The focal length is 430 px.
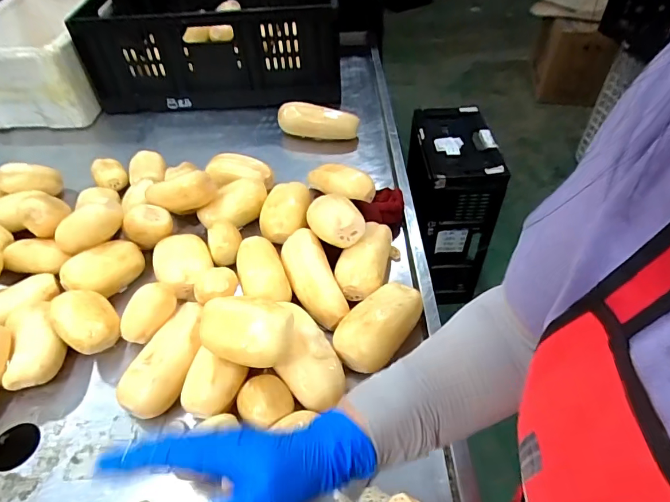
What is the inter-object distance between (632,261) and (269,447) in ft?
0.844

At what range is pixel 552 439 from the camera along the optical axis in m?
0.235

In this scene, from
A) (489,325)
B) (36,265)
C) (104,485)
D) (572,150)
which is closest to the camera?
(489,325)

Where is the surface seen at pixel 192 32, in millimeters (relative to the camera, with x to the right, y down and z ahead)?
(-340, -520, 1034)

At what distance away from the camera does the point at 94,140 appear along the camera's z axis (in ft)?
3.434

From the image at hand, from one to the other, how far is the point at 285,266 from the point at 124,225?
0.279 metres

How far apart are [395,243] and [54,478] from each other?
1.865 ft

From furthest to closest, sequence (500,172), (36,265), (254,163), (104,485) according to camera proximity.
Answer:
1. (500,172)
2. (254,163)
3. (36,265)
4. (104,485)

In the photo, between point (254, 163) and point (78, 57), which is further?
point (78, 57)

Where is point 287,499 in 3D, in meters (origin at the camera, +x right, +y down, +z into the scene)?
(-0.033, 0.174, 0.303)

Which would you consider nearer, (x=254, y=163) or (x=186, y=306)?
(x=186, y=306)

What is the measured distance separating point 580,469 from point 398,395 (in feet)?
0.568

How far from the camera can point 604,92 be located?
2088 millimetres

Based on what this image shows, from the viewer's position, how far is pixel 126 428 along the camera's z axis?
1.804 feet

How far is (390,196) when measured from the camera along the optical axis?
2.549ft

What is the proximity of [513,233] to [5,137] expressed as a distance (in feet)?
5.400

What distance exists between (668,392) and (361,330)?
14.99 inches

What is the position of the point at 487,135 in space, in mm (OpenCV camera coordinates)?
(490, -372, 1396)

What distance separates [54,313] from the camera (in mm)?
577

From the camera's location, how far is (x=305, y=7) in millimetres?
965

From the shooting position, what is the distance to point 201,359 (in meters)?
0.537

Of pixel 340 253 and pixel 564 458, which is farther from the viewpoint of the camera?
pixel 340 253

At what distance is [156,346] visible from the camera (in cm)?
56.9
